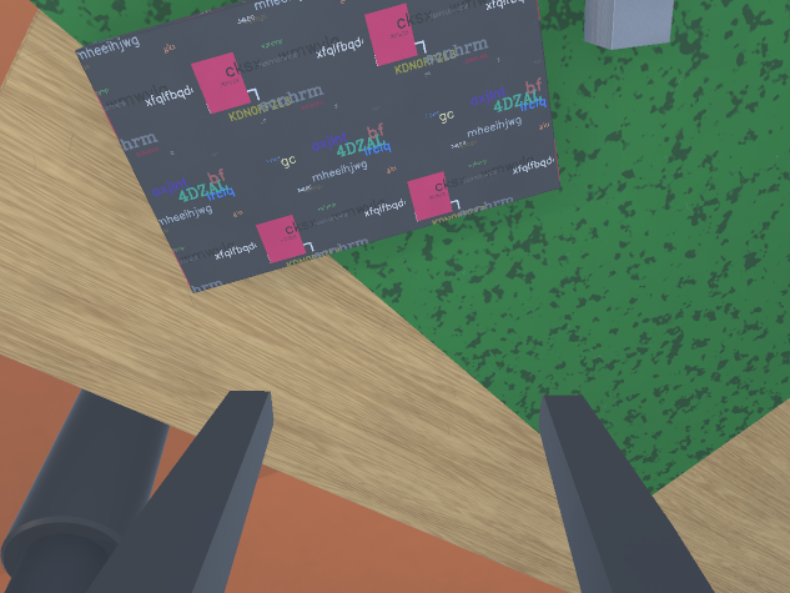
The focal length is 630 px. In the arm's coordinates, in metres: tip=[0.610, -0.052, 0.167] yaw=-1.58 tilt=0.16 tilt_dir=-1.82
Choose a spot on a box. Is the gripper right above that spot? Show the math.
Box: pixel (326, 122)
Spot straight below the gripper: (340, 116)
Error right in the picture ~ -0.008 m
Error up in the picture ~ -0.003 m
Picture right, in the arm's axes = (cos(yaw), sin(yaw)) = (cos(-1.58), sin(-1.58)) = (-0.009, -1.000)
Picture up, in the arm's axes = (-sin(yaw), cos(yaw)) = (1.000, -0.009)
Move = error right * picture right + error up * picture up = -0.008 * (-0.009, -1.000) + (-0.003) * (1.000, -0.009) = (-0.003, 0.008) m
Target = tip + move = (0.610, -0.052) + (-0.003, 0.008) = (0.607, -0.044) m
Length of the move = sqrt((-0.003)**2 + 0.008**2) = 0.009 m
Lined up (within 0.02 m)? 0.009 < 0.02, so yes
